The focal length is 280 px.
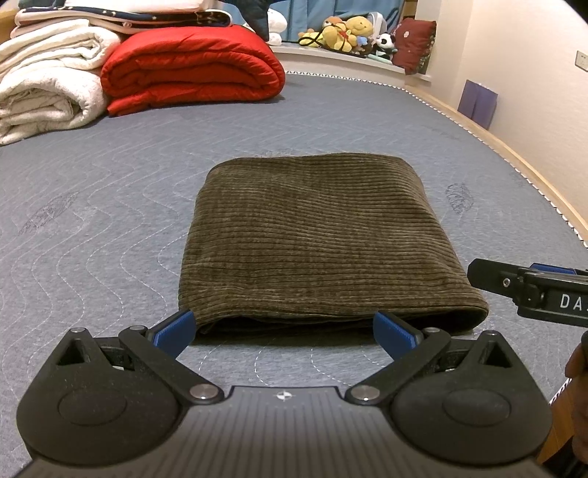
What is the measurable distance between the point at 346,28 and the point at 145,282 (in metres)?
1.67

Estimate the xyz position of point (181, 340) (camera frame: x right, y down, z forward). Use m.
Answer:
(-0.049, 0.044, 0.118)

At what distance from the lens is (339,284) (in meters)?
0.24

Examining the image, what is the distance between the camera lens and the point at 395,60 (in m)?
1.27

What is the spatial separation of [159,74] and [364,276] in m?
0.81

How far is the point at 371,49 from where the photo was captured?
50.70 inches

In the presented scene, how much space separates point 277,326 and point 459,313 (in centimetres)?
20.3

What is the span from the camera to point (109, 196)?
395 millimetres

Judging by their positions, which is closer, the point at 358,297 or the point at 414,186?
the point at 358,297

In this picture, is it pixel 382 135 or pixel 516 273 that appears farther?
pixel 382 135

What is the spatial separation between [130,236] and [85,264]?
77 millimetres

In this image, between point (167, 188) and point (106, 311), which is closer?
point (106, 311)

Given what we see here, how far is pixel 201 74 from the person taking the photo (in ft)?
2.23

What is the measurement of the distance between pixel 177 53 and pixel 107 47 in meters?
0.26

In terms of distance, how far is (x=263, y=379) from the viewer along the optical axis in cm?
22.4

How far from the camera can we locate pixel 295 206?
0.31 m

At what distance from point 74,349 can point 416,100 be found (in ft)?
5.12

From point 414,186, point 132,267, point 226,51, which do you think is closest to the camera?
point 132,267

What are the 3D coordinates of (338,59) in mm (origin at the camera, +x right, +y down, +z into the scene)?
(274, -982, 1183)

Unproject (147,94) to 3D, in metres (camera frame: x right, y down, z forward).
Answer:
(-0.426, -0.470, 0.678)

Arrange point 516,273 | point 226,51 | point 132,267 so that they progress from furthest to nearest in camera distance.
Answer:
point 226,51 → point 132,267 → point 516,273

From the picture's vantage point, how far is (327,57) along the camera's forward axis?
117.0 cm

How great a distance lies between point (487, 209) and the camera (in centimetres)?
49.1
